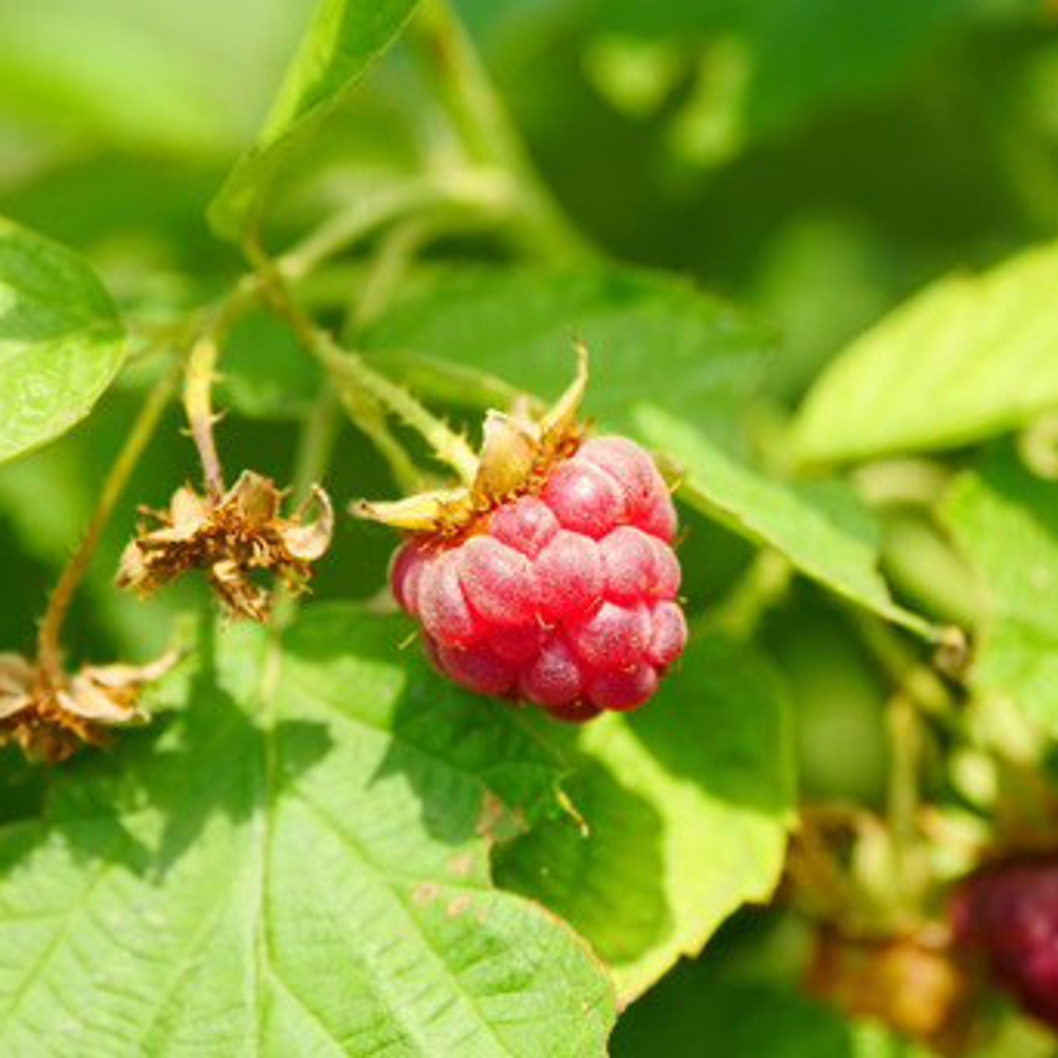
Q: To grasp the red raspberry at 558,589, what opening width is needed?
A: 17mm
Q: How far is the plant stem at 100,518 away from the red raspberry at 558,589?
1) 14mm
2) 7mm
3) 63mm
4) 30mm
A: 4
